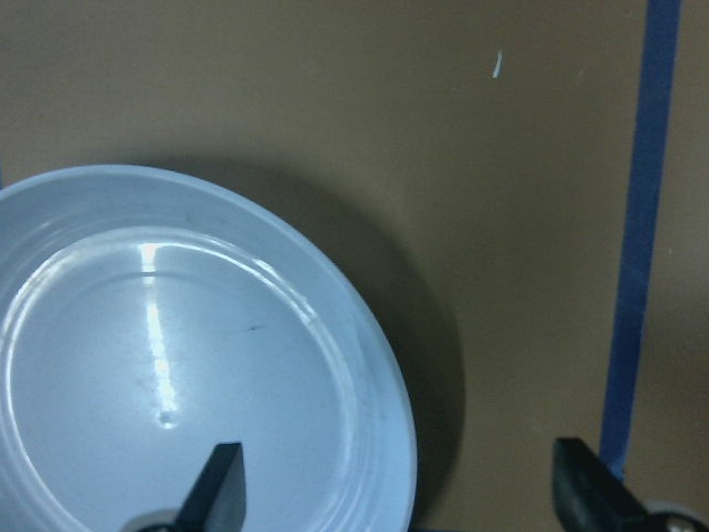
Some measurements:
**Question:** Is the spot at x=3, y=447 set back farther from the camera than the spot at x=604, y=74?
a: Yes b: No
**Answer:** a

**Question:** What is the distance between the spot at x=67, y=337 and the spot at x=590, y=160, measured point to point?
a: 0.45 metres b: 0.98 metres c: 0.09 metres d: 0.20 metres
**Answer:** d

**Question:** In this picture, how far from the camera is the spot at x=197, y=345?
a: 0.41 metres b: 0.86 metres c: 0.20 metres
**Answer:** c

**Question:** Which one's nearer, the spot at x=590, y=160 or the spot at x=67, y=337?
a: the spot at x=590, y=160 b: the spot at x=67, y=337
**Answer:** a

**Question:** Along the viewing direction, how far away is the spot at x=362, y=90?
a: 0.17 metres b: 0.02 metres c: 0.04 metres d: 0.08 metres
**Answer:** a

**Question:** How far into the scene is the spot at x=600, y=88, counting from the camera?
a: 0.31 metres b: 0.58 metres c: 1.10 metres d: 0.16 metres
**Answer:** d

